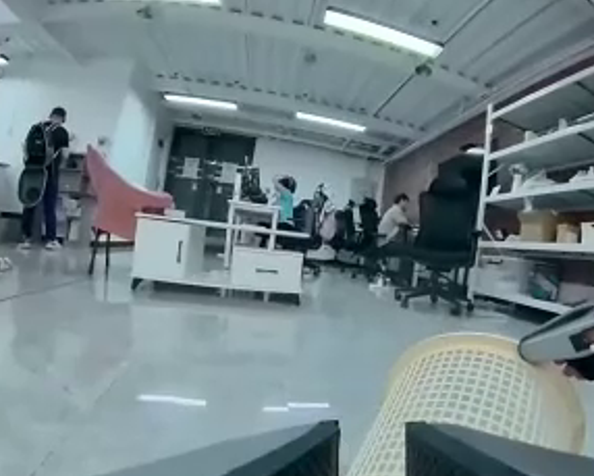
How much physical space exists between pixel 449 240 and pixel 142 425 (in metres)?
2.45

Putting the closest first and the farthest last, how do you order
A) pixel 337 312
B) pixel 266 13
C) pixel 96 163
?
pixel 337 312 → pixel 96 163 → pixel 266 13

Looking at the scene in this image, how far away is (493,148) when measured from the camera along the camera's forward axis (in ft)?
10.25

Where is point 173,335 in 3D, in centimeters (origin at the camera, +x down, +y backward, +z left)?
(34.6, -111.9, 46.1)

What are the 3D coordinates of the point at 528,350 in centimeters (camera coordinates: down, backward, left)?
(11.5, -25.0, -23.3)

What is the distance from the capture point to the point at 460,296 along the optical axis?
7.615ft

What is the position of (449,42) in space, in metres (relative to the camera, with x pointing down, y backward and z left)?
(-2.341, -3.074, -1.648)

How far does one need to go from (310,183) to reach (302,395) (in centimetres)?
520.1

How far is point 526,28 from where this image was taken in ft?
7.83

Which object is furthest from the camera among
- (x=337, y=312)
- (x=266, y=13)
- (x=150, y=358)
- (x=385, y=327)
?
(x=266, y=13)

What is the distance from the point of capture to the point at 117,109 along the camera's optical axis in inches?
169.40

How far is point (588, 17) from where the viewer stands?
6.098ft

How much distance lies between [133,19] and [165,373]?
4604 millimetres

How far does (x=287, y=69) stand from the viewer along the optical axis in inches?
180.65

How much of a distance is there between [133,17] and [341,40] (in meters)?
2.65

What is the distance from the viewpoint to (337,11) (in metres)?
2.63

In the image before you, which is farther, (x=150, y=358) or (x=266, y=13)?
(x=266, y=13)

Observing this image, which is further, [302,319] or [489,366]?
[302,319]

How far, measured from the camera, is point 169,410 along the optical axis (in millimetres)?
605

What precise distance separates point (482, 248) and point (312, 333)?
2.12 meters

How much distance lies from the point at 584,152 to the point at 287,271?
251.8 centimetres

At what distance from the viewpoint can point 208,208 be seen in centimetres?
579.0

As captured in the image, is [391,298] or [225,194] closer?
[391,298]
